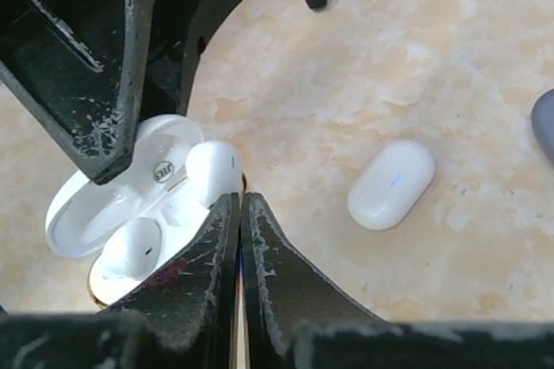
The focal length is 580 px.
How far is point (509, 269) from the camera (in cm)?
32.8
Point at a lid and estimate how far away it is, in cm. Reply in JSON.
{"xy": [93, 208], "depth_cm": 16.0}
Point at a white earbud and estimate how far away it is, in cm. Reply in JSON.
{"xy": [129, 255], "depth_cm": 15.2}
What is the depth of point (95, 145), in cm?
15.6
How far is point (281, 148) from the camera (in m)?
0.452
